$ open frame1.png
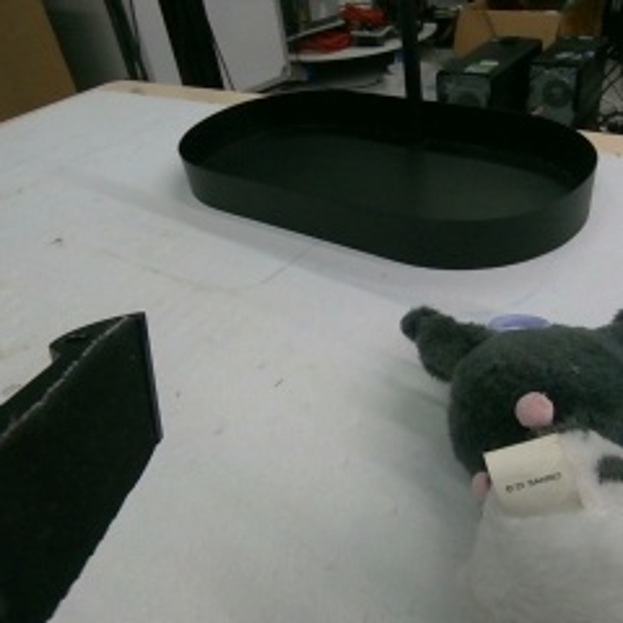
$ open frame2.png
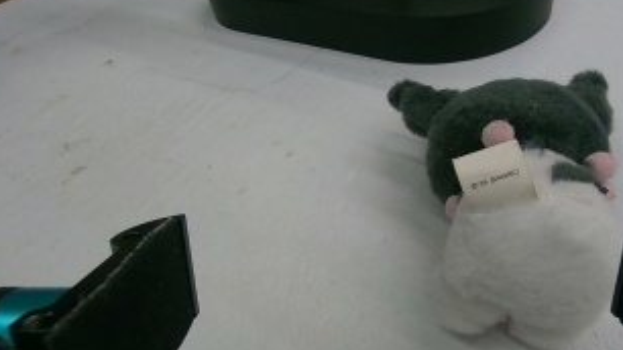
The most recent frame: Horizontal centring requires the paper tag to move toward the left.
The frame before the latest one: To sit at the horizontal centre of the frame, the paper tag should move left.
